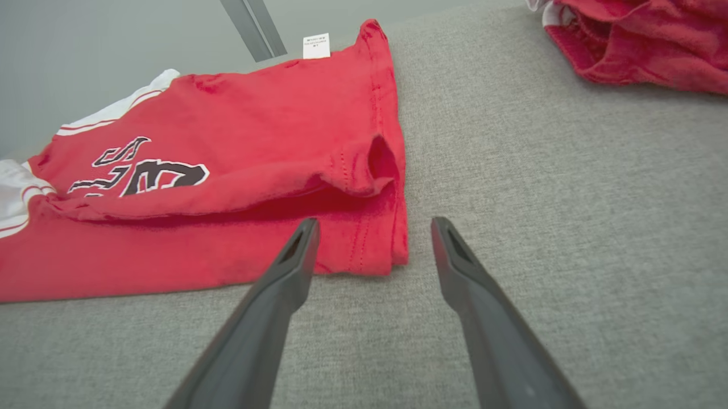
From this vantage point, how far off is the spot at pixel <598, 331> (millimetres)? ~102 mm
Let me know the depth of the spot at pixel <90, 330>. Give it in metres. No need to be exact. ~0.16 m
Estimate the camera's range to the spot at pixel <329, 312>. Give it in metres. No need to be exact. ~0.13 m
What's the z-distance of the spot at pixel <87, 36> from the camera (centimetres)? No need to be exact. ~58 cm
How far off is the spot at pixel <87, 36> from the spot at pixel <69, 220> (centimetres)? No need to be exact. ~67 cm
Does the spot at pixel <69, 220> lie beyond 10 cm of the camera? Yes
